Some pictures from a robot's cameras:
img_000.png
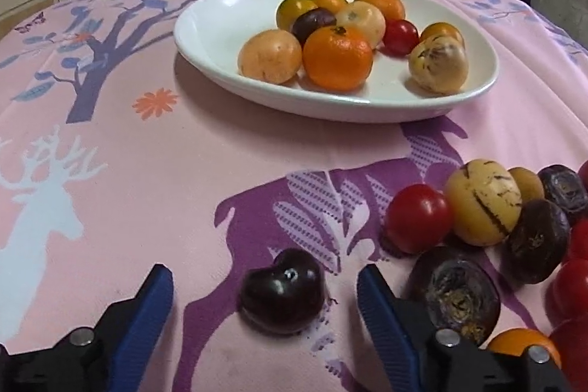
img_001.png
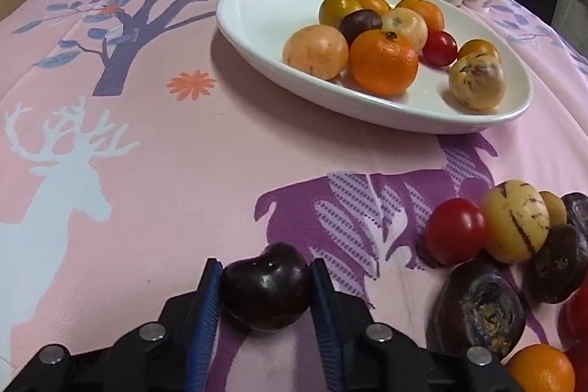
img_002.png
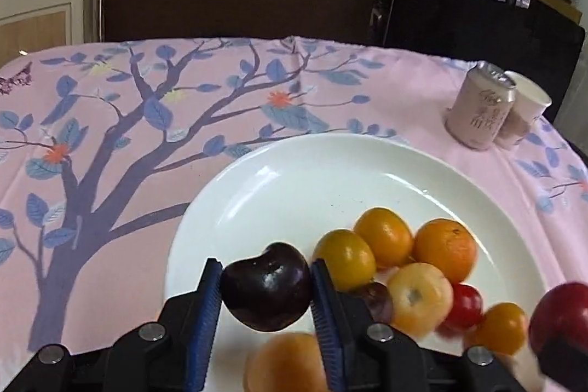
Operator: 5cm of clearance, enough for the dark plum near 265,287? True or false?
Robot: true
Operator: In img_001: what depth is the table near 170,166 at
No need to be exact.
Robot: Approximately 17cm.
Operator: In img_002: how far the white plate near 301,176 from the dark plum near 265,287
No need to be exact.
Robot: Around 15cm.
